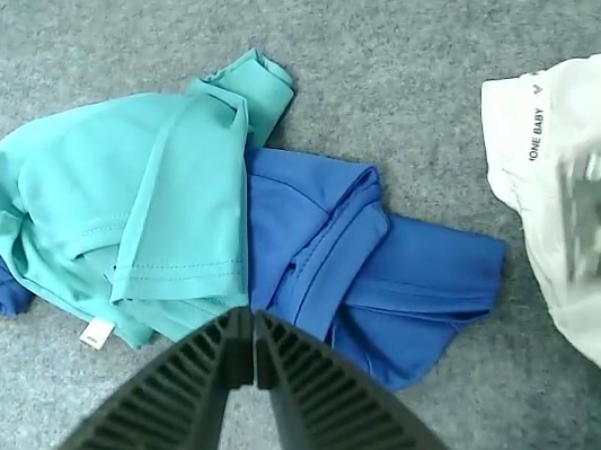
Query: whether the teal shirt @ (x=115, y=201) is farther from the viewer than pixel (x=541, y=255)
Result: yep
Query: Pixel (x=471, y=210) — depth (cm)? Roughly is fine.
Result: The camera is 27 centimetres from pixel (x=471, y=210).
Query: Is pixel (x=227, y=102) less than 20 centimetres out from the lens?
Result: nope
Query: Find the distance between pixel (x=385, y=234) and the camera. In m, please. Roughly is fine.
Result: 0.26 metres.
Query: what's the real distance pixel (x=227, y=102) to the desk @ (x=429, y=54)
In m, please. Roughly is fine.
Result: approx 0.12 metres
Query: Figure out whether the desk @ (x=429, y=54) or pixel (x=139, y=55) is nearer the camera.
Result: It's the desk @ (x=429, y=54).
